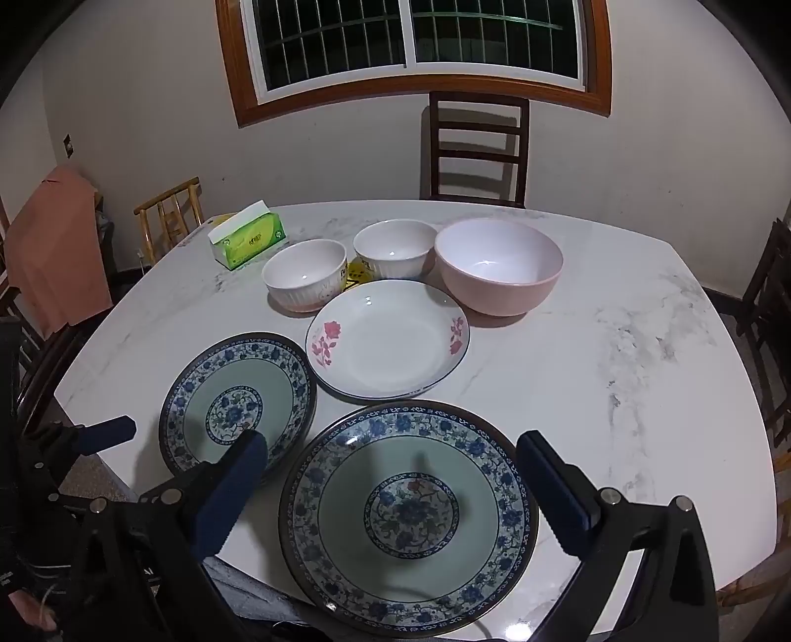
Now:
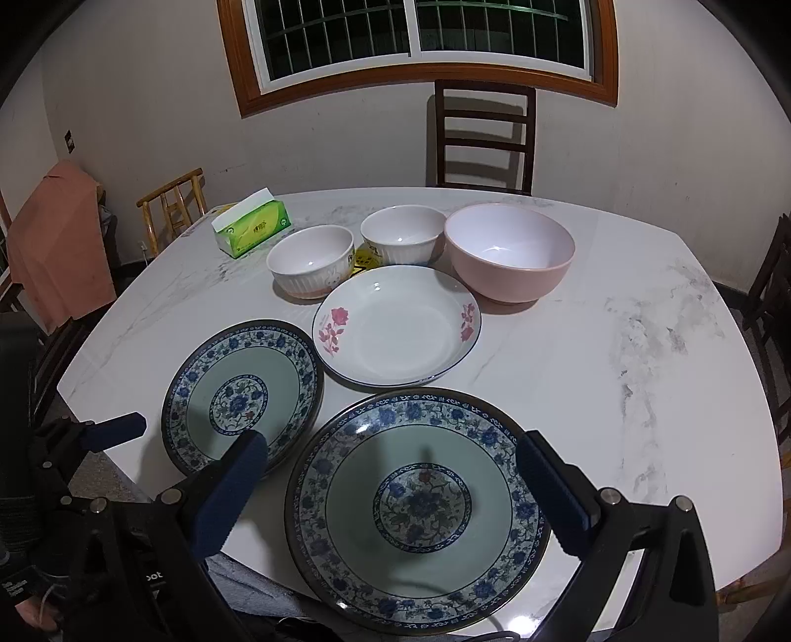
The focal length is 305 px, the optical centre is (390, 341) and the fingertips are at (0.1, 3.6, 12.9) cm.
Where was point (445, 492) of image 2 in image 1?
[433, 500]
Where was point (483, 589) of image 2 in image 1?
[471, 594]
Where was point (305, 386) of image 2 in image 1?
[299, 398]
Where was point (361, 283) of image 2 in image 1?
[353, 297]
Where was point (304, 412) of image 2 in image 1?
[297, 423]
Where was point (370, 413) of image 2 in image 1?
[361, 424]
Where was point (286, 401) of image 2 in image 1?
[281, 412]
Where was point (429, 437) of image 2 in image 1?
[419, 448]
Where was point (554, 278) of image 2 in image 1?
[542, 291]
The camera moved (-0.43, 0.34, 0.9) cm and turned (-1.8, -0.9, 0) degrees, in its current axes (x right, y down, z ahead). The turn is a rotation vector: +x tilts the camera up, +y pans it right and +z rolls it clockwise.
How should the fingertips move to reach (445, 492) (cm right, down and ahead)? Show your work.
Same point in image 1: (433, 500)
Lens distortion: too large to triangulate
Depth ≈ 20.7 cm
Right of the camera ≈ 4.2 cm
Down from the camera ≈ 11.4 cm
From the fingertips = (right, down, depth) − fingertips = (4.2, 11.4, 20.7) − (0.1, 3.6, 12.9) = (4.1, 7.8, 7.8) cm
Between the fingers? no
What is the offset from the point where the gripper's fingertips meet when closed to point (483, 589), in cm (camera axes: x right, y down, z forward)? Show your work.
Same point in image 1: (471, 594)
Lens distortion: too large to triangulate
Depth ≈ 14.7 cm
Right of the camera ≈ 6.3 cm
Down from the camera ≈ 16.7 cm
From the fingertips = (right, down, depth) − fingertips = (6.3, 16.7, 14.7) − (0.1, 3.6, 12.9) = (6.2, 13.1, 1.8) cm
Between the fingers? no
